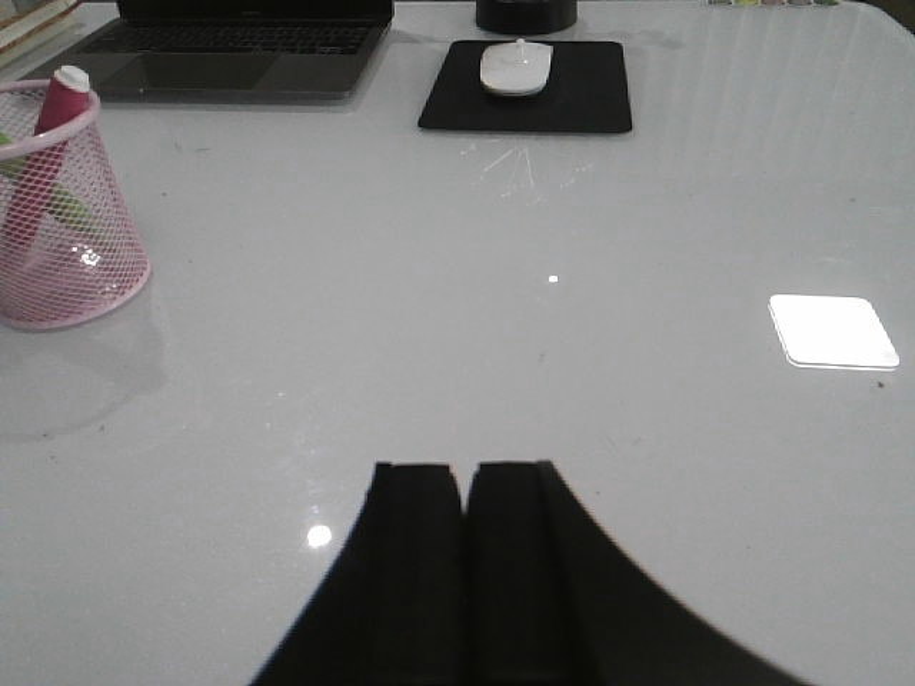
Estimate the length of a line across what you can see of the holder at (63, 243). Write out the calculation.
Actual span ≈ 12.8 cm
Edges: (75, 66), (75, 325)
Span in the image = 325 - 66 = 259 px
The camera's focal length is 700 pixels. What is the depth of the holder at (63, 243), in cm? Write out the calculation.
Depth = focal length · actual span / span in the image = 700 · 12.8 / 259 = 34.6 cm
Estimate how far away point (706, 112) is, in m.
0.56
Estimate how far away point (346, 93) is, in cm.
58.8
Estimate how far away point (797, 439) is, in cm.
29.6
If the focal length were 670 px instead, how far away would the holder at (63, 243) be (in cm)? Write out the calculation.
Depth = focal length · actual span / span in the image = 670 · 12.8 / 259 = 33.1 cm
